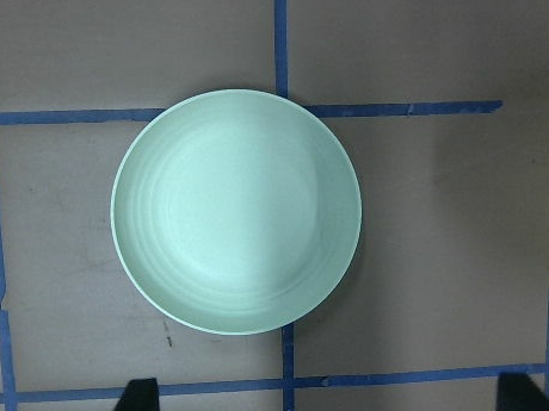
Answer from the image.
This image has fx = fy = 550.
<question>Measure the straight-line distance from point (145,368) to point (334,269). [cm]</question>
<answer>18.9 cm</answer>
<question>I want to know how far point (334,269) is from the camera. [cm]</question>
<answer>46.4 cm</answer>
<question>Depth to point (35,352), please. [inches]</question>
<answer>19.0 in</answer>
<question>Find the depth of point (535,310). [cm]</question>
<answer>49.9 cm</answer>
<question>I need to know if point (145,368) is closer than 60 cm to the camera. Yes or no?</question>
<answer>yes</answer>
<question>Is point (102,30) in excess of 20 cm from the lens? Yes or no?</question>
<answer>yes</answer>
